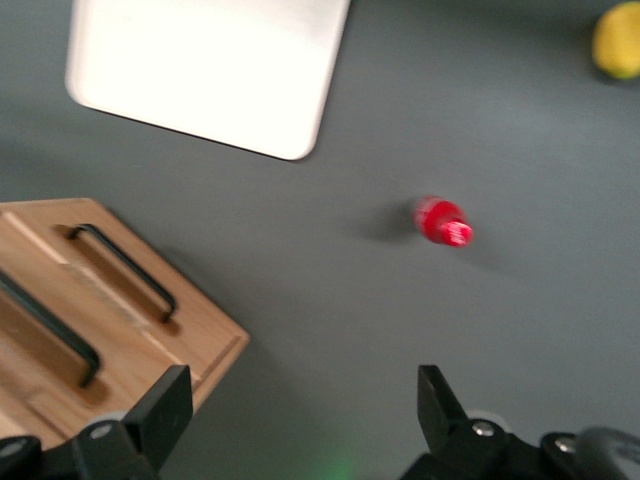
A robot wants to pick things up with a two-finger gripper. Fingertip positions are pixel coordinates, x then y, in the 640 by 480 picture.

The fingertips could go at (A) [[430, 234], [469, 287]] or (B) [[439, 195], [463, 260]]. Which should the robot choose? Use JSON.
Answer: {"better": "B", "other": "slips"}

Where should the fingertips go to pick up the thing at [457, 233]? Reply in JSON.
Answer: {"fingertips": [[428, 246], [463, 205]]}

